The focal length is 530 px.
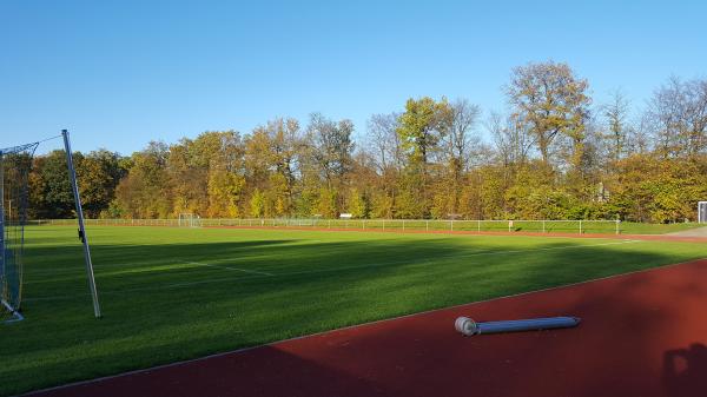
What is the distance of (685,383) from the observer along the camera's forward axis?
18.4ft

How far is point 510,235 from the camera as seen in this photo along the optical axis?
34.6m

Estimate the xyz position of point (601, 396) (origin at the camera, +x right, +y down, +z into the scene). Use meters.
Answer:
(2.43, 1.94, 5.20)

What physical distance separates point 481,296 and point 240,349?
18.7 feet

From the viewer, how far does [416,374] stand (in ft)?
19.4

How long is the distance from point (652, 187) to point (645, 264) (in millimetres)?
28528

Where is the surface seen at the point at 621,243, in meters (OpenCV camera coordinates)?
(12.98, 2.17, 25.70)

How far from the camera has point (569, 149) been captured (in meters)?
49.0

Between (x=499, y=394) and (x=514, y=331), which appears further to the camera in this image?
(x=514, y=331)

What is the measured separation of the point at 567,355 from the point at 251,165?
71.8 m

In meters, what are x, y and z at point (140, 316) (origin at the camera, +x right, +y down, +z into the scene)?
(-3.71, 2.05, 9.26)

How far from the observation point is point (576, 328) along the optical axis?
811 centimetres

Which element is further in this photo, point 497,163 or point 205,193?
point 205,193

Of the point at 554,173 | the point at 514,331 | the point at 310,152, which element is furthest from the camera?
the point at 310,152

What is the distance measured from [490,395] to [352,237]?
3015 cm

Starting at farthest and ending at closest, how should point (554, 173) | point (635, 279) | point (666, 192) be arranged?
point (554, 173)
point (666, 192)
point (635, 279)

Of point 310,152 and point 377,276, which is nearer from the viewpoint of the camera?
point 377,276

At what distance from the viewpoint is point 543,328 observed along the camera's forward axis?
784cm

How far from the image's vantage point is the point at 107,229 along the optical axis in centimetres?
6031

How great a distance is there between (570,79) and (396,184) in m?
20.4

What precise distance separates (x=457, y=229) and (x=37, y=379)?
38.3 m

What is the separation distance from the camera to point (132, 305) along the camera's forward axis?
33.9 feet

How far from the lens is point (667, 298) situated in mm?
10641
